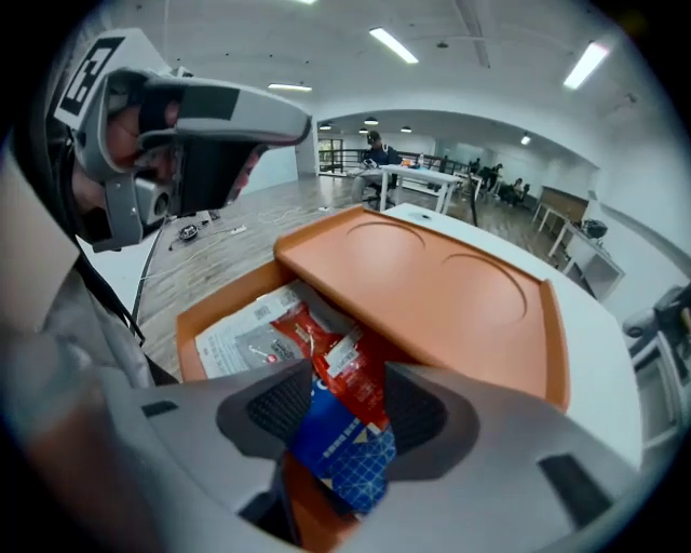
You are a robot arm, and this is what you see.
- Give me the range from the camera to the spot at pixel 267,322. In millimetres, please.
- 131 millimetres.
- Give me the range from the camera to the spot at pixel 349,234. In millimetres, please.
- 169 millimetres.
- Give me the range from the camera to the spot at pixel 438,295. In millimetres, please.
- 108 millimetres.
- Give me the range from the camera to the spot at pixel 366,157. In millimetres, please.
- 2074 millimetres.
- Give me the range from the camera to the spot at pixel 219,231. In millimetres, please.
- 2096 millimetres.
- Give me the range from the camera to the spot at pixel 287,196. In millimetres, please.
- 3334 millimetres.
